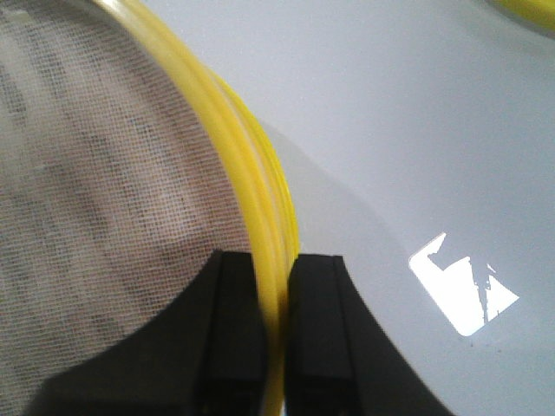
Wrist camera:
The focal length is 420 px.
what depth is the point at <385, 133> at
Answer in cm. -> 24.4
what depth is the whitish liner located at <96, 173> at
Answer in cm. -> 15.1
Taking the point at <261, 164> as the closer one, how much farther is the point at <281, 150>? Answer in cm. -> 14.0
